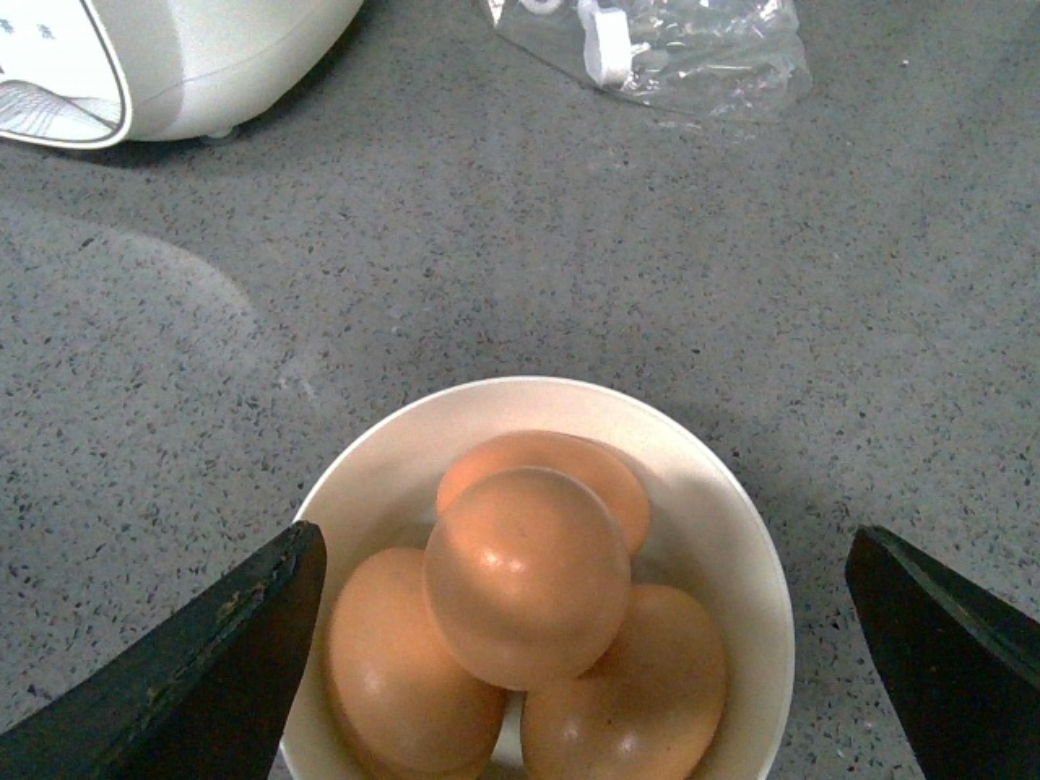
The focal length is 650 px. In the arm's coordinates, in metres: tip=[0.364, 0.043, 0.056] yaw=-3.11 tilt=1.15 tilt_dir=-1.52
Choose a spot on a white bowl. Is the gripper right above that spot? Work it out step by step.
White bowl: at (709, 548)
Going straight down, the gripper lands at: (568, 575)
Offset right in the picture ≈ 0.039 m
Offset up in the picture ≈ 0.025 m
Picture right, in the arm's axes = (cos(yaw), sin(yaw)) = (cos(-3.11), sin(-3.11)) = (-1.000, -0.032)
Picture up, in the arm's axes = (-sin(yaw), cos(yaw)) = (0.032, -1.000)
Move = offset right * picture right + offset up * picture up = 0.039 * (-1.000, -0.032) + 0.025 * (0.032, -1.000) = (-0.038, -0.026) m
Goal = tip + move = (0.364, 0.043) + (-0.038, -0.026) = (0.326, 0.017) m
Distance to move = sqrt((-0.038)^2 + (-0.026)^2) = 0.046 m
Lined up (within 0.02 m)? 0.046 >= 0.02, so no
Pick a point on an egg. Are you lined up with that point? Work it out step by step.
Egg: at (641, 714)
Going straight down, the gripper lands at: (568, 575)
Offset right in the picture ≈ 0.017 m
Offset up in the picture ≈ -0.015 m
Picture right, in the arm's axes = (cos(yaw), sin(yaw)) = (cos(-3.11), sin(-3.11)) = (-1.000, -0.032)
Picture up, in the arm's axes = (-sin(yaw), cos(yaw)) = (0.032, -1.000)
Move = offset right * picture right + offset up * picture up = 0.017 * (-1.000, -0.032) + (-0.015) * (0.032, -1.000) = (-0.017, 0.014) m
Goal = tip + move = (0.364, 0.043) + (-0.017, 0.014) = (0.347, 0.057) m
Distance to move = sqrt((-0.017)^2 + 0.014^2) = 0.022 m
Lined up (within 0.02 m)? 0.022 >= 0.02, so no
